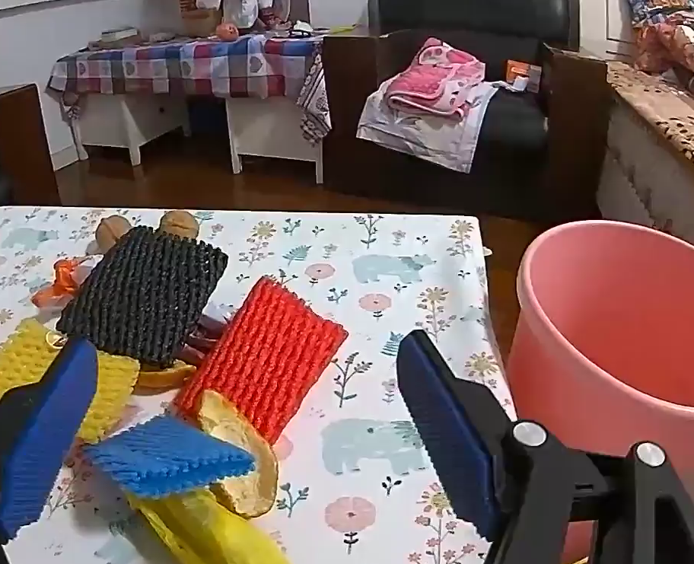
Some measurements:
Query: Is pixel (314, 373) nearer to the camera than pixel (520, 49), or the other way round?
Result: pixel (314, 373)
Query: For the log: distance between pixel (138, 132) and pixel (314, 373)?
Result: 1.98 m
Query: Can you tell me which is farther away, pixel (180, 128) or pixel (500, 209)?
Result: pixel (180, 128)
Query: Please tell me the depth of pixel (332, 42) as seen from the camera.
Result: 1.34 m
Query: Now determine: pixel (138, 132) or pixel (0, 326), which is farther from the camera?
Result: pixel (138, 132)
